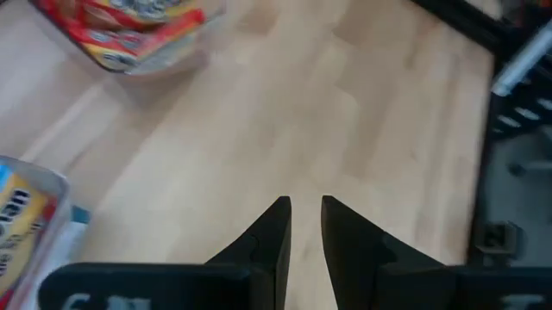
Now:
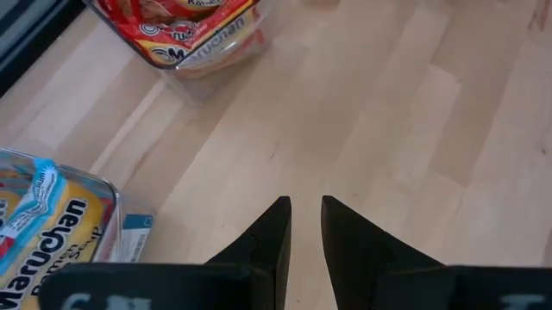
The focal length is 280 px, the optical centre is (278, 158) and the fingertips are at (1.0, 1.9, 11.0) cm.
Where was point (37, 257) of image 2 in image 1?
out of view
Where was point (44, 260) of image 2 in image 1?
out of view
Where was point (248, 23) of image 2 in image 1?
[193, 40]
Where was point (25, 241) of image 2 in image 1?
out of view
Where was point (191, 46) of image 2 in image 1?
[139, 54]
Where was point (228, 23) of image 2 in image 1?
[177, 39]
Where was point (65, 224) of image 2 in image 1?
[8, 213]
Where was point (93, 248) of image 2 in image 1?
[35, 240]
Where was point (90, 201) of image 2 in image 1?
[33, 192]
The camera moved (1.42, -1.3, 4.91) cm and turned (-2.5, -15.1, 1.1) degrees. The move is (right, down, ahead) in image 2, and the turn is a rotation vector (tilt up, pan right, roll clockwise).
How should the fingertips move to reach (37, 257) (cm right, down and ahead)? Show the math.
Match in image 1: out of view, so can't triangulate
Depth ≈ 18.2 cm
Right of the camera ≈ -15.9 cm
Down from the camera ≈ 6.5 cm
Offset = (right, down, depth) − fingertips = (-15.9, 6.5, 18.2) − (1.0, 1.9, 11.0) = (-16.9, 4.6, 7.2) cm
If I closed now, would that point be between the fingertips? no
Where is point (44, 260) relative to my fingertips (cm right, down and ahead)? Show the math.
Match in image 1: out of view, so can't triangulate
Depth ≈ 18.5 cm
Right of the camera ≈ -15.7 cm
Down from the camera ≈ 6.9 cm
Offset = (right, down, depth) − fingertips = (-15.7, 6.9, 18.5) − (1.0, 1.9, 11.0) = (-16.7, 5.0, 7.5) cm
If I closed now, would that point be between the fingertips? no
